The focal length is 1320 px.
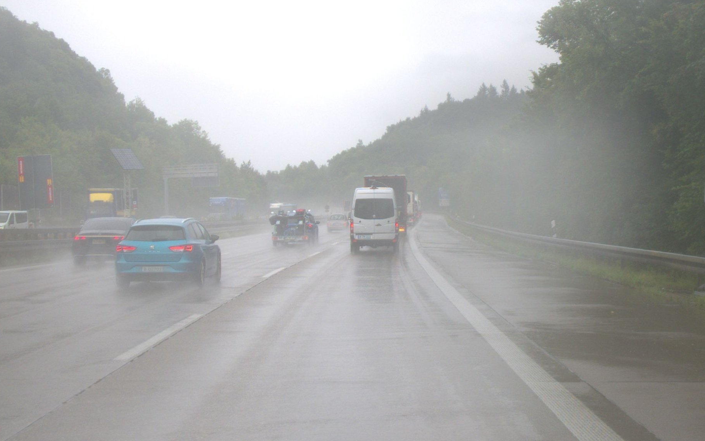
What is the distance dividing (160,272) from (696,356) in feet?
32.1

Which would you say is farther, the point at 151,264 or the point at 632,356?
the point at 151,264

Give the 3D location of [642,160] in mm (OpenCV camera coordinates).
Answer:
(5067, -1043, 23136)

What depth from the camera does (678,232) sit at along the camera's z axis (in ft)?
75.4

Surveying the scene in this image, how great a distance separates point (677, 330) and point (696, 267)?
1.13m

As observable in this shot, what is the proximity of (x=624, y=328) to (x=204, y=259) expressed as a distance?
795cm

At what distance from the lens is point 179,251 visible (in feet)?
81.2

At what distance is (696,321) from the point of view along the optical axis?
22.9 m

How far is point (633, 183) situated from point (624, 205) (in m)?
0.42

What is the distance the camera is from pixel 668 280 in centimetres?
2305

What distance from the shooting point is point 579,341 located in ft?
76.4

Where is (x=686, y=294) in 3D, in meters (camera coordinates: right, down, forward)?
(5.80, 1.28, 22.99)

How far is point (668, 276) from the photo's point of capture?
75.7 ft

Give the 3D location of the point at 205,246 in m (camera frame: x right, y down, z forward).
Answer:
(-2.77, 0.49, 24.94)

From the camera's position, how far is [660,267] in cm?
2301

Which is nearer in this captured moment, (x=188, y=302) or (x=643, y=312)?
(x=643, y=312)

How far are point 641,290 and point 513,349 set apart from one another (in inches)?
359

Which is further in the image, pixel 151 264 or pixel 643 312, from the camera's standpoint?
pixel 151 264

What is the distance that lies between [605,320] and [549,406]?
12996 millimetres

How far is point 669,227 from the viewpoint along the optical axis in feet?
75.6

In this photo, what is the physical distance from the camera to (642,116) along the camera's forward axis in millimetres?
23041
